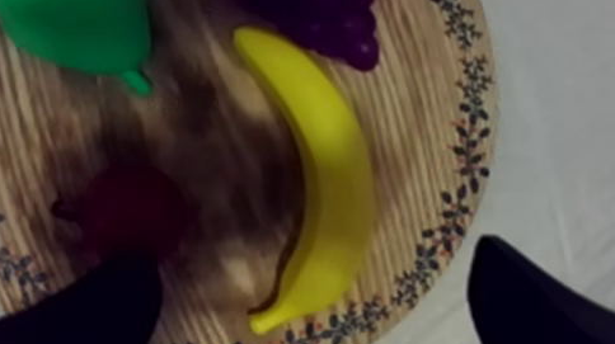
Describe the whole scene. Several toy-like fruits, including a yellow banana, a dark red round one, a green one and a bunch of purple grapes, lie on a round wood-patterned surface with a leafy border. A pale cloth-like surface shows on the right. Two dark gripper fingers poke in at the bottom of the view.
Compared with pixel (56, 70), is pixel (468, 29) closer to the camera? (yes/no) no
What distance separates the small red fruit at (127, 210) from the camera (inches)? 7.4
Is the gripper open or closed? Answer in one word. Open
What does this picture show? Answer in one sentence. It shows a close view of colourful toy-like fruit on a round, wood-patterned surface, with dark gripper fingers at the lower edge.
